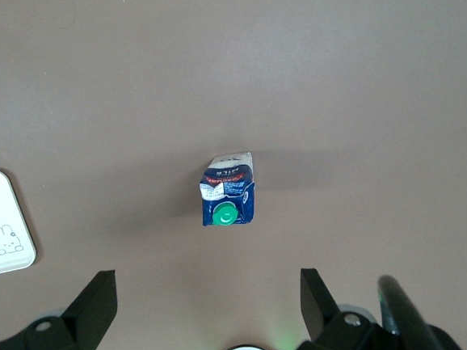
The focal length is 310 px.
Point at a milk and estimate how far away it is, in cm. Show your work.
Position in the image: (227, 190)
Opposite edges: (200, 192), (254, 187)
Apparent size = √((254 - 200)² + (192 - 187)²) = 54 px
True size ≈ 7.9 cm
Distance = focal length × true size / apparent size = 310 × 7.9 / 54 = 45.4 cm
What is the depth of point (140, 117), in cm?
60.0
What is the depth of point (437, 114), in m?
0.584
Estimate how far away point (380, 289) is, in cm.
13.6
